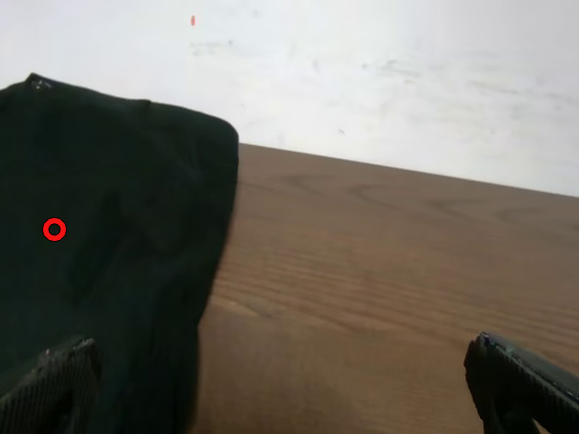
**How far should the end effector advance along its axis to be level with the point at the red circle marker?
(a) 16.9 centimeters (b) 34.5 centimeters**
(a) 16.9 centimeters

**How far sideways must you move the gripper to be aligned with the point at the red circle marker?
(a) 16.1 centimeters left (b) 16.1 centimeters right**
(a) 16.1 centimeters left

